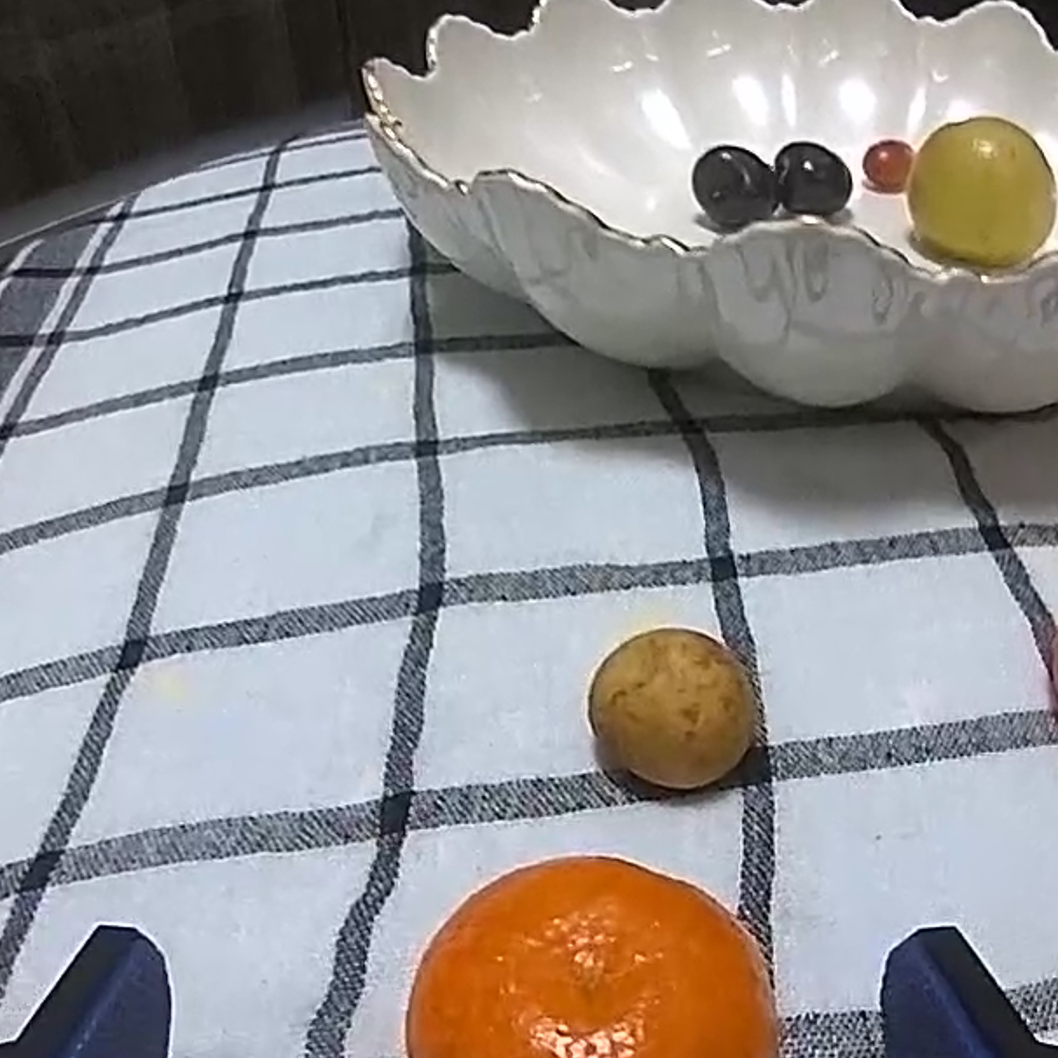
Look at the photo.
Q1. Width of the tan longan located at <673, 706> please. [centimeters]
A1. 2.7 cm

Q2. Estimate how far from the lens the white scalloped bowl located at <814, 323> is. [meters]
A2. 0.199 m

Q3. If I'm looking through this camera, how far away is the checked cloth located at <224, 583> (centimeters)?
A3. 22.3 cm

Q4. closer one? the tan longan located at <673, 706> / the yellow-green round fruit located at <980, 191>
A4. The tan longan

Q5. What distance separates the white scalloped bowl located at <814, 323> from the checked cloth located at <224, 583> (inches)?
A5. 5.2 in

